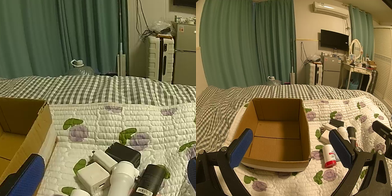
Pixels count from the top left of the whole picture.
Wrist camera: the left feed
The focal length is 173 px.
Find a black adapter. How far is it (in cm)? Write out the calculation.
Position in the image: (124, 153)
Edges: (107, 147), (140, 162)
Apparent size = √((140 − 107)² + (162 − 147)²) = 36 px
Actual size ≈ 7.3 cm
Distance = focal length × actual size ÷ apparent size = 173 × 7.3 ÷ 36 = 35.1 cm
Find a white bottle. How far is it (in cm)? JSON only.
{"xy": [120, 186], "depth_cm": 26.0}
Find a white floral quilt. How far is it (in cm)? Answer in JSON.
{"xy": [172, 131], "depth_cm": 39.3}
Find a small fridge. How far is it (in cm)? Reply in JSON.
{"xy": [191, 53], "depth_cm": 166.7}
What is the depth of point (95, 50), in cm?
225.0
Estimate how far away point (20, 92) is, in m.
0.534
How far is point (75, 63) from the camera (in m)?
1.707
